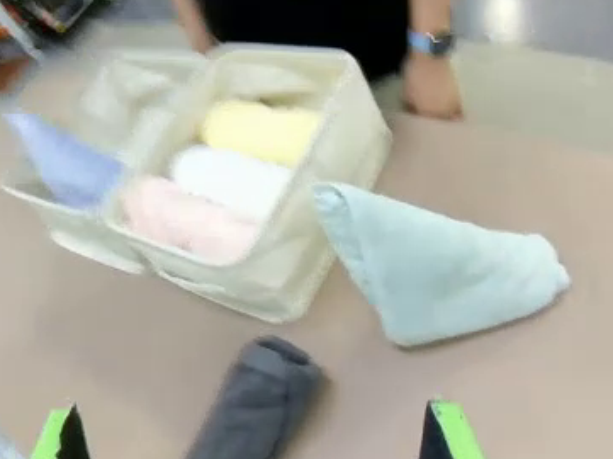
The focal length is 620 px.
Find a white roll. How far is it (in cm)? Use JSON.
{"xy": [233, 175], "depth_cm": 70.8}
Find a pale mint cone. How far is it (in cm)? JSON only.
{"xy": [438, 266], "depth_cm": 51.8}
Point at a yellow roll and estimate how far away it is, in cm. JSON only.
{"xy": [262, 130], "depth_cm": 73.0}
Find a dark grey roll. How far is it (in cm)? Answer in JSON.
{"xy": [243, 436], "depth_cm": 54.6}
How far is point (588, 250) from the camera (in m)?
0.57
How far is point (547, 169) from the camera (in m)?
0.64
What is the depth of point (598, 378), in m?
0.50
